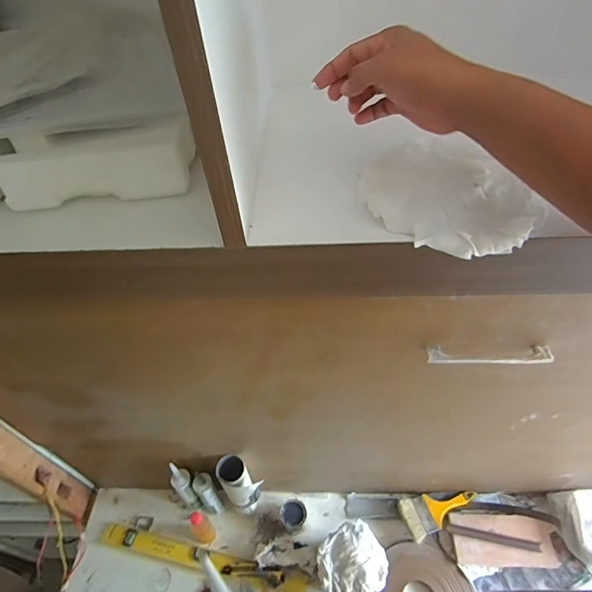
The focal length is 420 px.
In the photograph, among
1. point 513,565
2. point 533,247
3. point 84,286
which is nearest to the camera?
point 533,247

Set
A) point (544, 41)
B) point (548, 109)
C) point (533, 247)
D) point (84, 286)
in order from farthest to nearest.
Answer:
1. point (544, 41)
2. point (84, 286)
3. point (533, 247)
4. point (548, 109)

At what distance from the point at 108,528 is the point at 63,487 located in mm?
182

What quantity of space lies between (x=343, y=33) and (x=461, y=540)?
1.233m

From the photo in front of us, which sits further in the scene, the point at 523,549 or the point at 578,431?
the point at 523,549

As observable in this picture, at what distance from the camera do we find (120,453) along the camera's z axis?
1.100m

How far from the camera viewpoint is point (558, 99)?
31.8 centimetres

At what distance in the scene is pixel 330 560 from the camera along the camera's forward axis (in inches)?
41.71

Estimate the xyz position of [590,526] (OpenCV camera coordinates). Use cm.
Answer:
(75.8, 59.3, 108.0)

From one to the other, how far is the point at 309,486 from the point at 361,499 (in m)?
0.159

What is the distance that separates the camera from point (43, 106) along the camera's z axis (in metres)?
0.433

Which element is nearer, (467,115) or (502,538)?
(467,115)

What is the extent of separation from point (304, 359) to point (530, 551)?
2.986 feet

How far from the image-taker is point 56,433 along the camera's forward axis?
1012 mm

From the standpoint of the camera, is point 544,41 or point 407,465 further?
point 407,465

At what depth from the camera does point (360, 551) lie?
3.451ft

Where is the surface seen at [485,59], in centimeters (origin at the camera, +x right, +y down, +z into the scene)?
(28.2, -35.1, 61.7)

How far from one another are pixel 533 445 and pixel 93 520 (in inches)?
48.33

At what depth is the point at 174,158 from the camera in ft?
1.398

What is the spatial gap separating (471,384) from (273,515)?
29.88 inches

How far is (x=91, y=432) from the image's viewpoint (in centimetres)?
98.5

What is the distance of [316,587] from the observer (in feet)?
3.557

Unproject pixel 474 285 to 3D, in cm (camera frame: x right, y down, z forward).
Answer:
(18.9, -1.2, 44.2)
